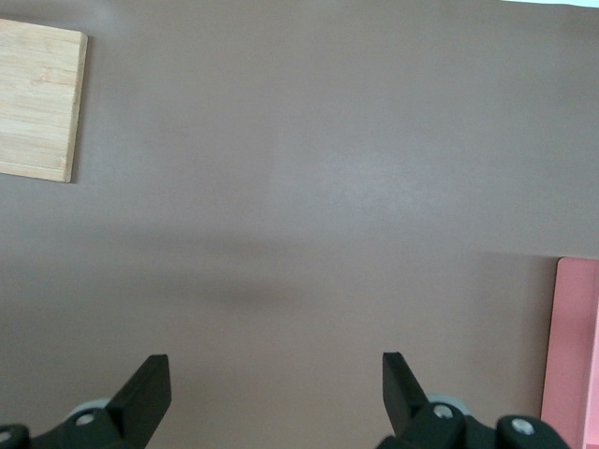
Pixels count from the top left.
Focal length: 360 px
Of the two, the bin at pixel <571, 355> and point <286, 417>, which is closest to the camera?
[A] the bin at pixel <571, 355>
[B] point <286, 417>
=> [A] the bin at pixel <571, 355>
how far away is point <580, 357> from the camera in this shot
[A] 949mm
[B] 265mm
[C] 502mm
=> [C] 502mm
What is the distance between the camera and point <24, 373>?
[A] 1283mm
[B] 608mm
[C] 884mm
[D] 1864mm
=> [B] 608mm
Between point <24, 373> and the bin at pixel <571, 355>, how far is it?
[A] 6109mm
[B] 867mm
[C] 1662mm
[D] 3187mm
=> [B] 867mm
